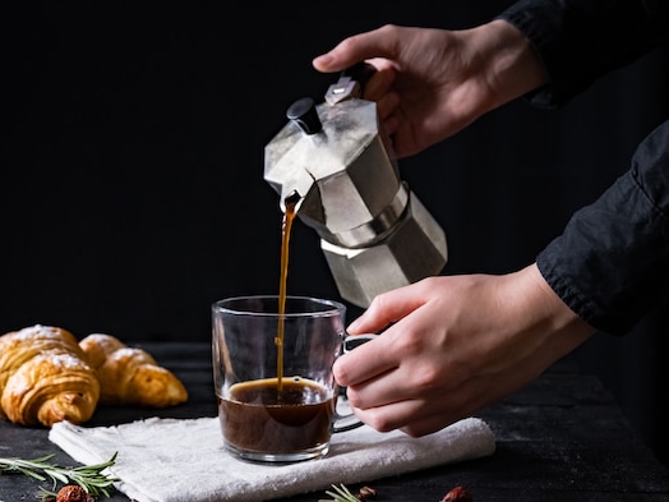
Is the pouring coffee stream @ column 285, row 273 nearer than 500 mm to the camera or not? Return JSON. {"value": false}
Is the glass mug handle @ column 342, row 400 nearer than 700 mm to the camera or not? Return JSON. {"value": false}
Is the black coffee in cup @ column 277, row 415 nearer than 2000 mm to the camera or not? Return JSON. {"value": true}
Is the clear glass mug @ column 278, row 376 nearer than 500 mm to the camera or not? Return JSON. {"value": false}
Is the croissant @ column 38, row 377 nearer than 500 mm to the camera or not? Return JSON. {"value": false}
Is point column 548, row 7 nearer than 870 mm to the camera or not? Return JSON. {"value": false}
